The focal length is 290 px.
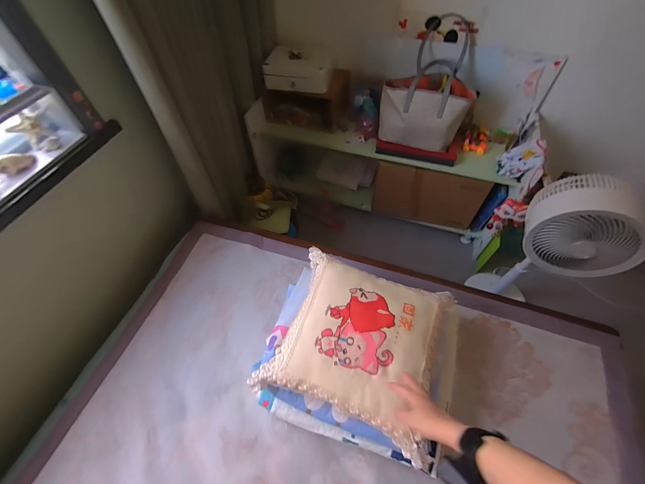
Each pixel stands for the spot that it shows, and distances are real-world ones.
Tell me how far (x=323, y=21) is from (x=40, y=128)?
1193mm

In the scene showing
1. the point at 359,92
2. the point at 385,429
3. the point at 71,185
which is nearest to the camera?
the point at 385,429

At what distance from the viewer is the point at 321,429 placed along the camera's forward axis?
724mm

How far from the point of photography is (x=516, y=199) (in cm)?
123.3

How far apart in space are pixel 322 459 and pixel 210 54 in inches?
50.88

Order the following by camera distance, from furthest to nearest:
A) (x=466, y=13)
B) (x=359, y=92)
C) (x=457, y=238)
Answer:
1. (x=457, y=238)
2. (x=359, y=92)
3. (x=466, y=13)

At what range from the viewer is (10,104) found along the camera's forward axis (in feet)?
2.37

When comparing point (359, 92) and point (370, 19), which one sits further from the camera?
point (359, 92)

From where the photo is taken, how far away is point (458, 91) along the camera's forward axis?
47.02 inches

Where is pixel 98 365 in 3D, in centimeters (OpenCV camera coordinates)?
(-68.0, 37.6, 87.1)

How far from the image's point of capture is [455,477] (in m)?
0.41

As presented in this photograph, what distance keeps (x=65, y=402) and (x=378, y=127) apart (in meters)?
1.51

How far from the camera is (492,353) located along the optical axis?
85.4 cm

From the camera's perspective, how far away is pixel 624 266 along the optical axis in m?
0.85

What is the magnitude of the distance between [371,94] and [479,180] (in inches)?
26.22

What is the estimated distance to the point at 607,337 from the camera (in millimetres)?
874

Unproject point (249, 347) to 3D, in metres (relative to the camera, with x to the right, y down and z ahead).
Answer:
(-0.227, 0.326, 0.891)

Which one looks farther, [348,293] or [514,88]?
[514,88]

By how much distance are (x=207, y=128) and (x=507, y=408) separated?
128.4 cm

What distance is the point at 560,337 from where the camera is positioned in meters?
0.89

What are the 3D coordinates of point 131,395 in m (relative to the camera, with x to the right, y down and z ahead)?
(-0.549, 0.442, 0.825)

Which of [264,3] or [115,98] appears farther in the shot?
[264,3]

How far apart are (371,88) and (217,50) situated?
0.75 metres
